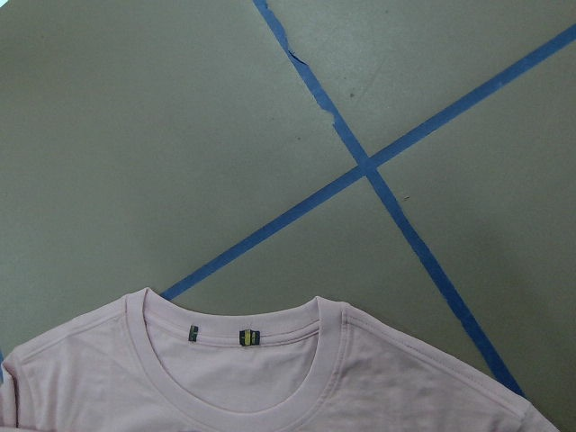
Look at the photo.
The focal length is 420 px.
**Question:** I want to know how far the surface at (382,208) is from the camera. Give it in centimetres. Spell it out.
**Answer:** thirty-two centimetres

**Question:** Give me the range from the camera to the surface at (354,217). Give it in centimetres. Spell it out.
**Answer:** thirty-two centimetres

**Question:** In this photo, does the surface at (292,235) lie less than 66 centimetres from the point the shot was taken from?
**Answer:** yes

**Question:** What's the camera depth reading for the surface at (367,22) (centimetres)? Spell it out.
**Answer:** thirty-four centimetres

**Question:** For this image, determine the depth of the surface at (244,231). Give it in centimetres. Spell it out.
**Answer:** thirty-five centimetres

